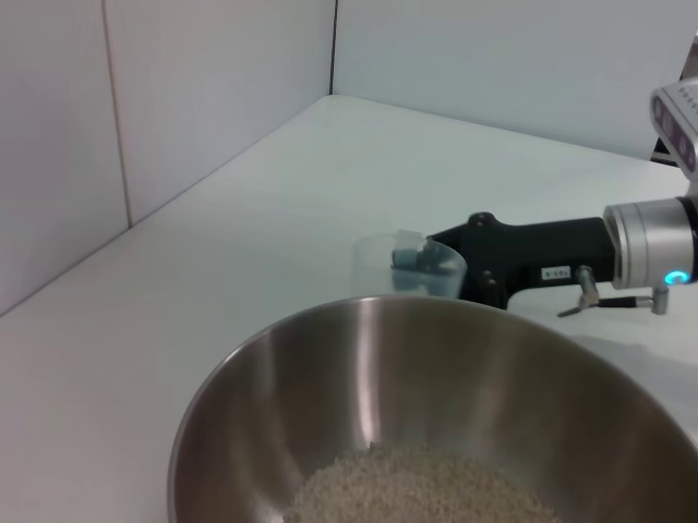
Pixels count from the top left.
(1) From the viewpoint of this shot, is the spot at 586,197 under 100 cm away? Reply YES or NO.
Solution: YES
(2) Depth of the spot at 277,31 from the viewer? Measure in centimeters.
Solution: roughly 68.5 cm
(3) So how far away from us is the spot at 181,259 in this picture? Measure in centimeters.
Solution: roughly 52.7 cm
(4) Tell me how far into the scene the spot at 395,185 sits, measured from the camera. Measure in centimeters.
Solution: roughly 65.2 cm
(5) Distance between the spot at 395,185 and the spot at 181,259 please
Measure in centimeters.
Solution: roughly 23.1 cm
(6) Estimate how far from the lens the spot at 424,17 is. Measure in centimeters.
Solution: roughly 76.2 cm
